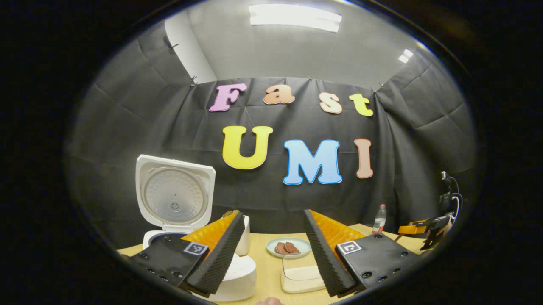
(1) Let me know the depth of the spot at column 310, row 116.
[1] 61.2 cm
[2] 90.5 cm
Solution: [2]
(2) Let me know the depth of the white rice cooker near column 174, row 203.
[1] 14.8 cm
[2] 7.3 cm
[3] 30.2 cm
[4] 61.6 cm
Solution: [3]
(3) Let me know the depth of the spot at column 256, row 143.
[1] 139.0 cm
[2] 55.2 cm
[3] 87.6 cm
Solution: [3]
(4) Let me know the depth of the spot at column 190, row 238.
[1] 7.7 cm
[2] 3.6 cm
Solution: [1]
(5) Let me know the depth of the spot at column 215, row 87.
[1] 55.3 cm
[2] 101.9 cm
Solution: [2]
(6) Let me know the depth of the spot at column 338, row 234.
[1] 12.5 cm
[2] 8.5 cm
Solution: [2]
